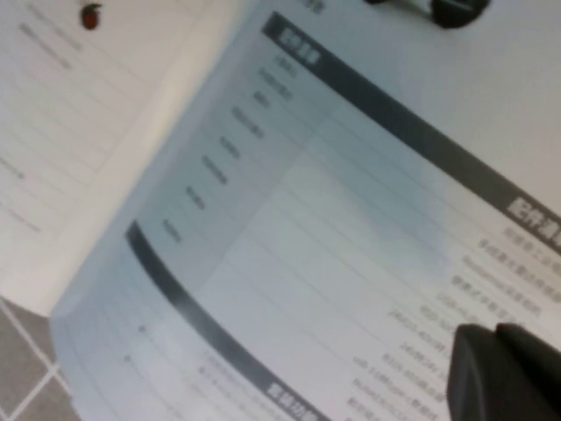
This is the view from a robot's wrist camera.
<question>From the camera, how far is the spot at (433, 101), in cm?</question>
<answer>15.4</answer>
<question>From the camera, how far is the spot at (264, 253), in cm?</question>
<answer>17.6</answer>
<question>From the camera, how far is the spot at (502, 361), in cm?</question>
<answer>9.8</answer>
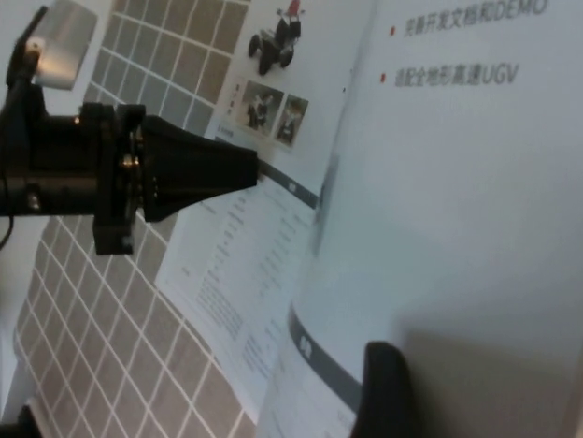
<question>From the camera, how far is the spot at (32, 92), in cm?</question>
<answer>31.4</answer>
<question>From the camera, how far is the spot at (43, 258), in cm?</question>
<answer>65.5</answer>
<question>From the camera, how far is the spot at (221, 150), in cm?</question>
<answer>34.5</answer>
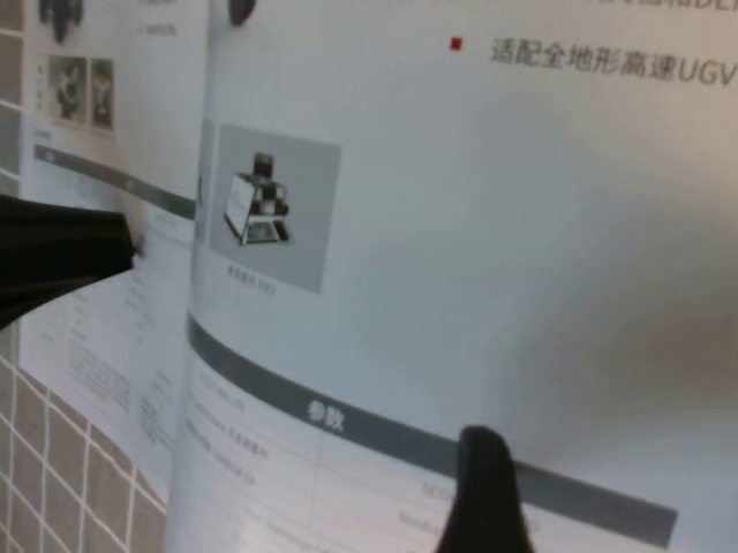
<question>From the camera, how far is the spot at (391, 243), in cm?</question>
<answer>18.5</answer>
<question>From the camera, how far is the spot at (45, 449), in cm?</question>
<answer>40.4</answer>
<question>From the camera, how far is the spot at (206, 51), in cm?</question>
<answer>24.1</answer>
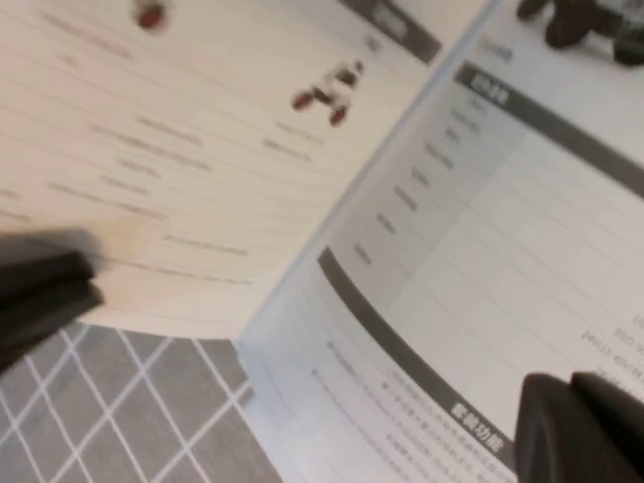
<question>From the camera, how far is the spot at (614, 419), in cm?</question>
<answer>9.7</answer>
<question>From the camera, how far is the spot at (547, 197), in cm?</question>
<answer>19.3</answer>
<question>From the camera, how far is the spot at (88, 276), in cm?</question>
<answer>18.1</answer>
